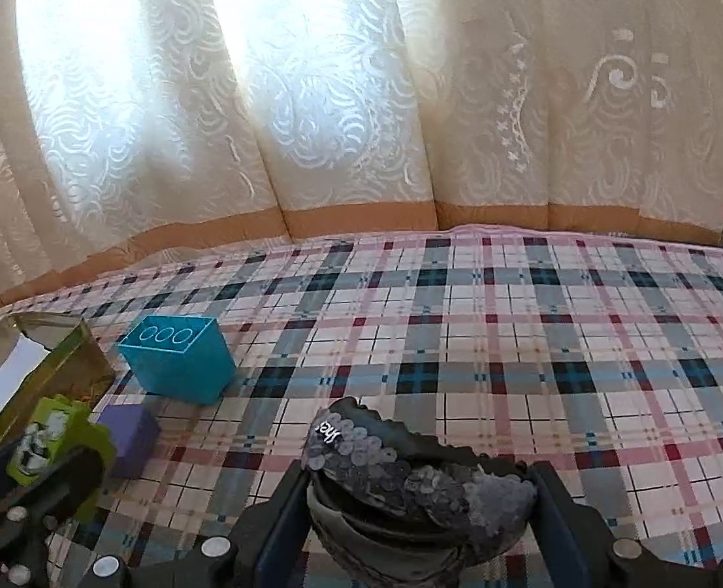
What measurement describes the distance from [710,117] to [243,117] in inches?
16.52

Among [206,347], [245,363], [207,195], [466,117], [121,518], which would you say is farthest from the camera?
[207,195]

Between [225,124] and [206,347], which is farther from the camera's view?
[225,124]

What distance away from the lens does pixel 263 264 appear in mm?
362

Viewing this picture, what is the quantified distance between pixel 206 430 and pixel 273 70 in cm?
28.2

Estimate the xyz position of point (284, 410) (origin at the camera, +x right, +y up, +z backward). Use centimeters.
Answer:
(-4.2, -6.0, -20.2)

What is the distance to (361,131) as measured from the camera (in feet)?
1.052

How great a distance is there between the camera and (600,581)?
5.1cm

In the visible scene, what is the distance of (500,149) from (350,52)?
0.148 metres

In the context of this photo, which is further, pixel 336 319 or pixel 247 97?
pixel 247 97

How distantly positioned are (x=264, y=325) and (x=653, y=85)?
36.5cm

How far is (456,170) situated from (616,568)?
32.7cm

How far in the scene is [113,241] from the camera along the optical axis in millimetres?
426

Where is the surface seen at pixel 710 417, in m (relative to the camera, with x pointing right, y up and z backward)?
(0.179, -0.056, -0.141)

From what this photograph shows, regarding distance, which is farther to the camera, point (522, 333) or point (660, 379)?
point (522, 333)

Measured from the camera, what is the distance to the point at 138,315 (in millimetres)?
333

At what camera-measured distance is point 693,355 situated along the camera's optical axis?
0.592ft

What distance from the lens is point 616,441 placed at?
0.147 m

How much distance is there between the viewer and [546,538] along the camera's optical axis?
77 millimetres

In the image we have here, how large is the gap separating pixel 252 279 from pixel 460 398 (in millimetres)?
221

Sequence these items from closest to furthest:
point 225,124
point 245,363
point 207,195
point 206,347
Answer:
point 206,347, point 245,363, point 225,124, point 207,195

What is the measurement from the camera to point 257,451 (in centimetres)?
18.1

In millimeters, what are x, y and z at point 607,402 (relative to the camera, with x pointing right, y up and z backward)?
(123, -51, -168)
